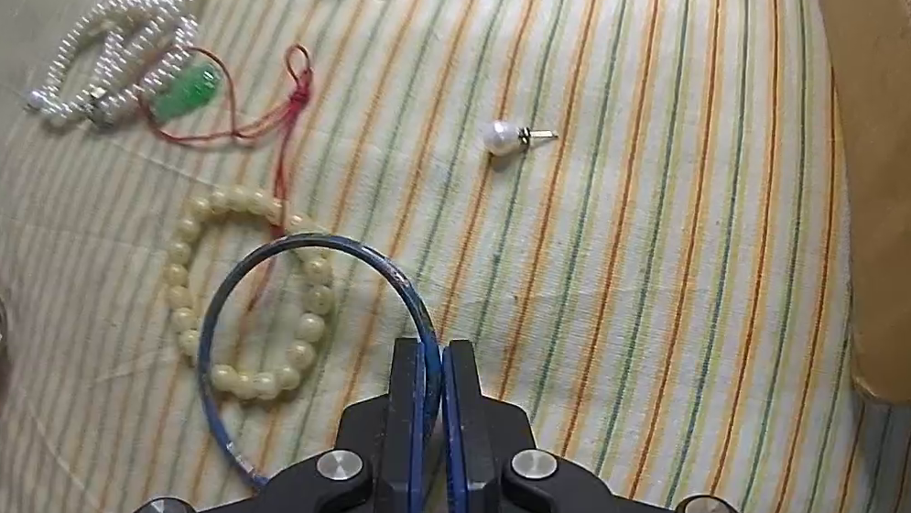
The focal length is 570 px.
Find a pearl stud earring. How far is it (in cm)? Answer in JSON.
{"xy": [505, 136], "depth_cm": 14.5}
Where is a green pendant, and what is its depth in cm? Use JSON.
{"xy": [195, 87], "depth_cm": 18.9}
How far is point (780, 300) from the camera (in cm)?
11.5
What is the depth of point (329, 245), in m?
0.146
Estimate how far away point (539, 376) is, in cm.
12.7
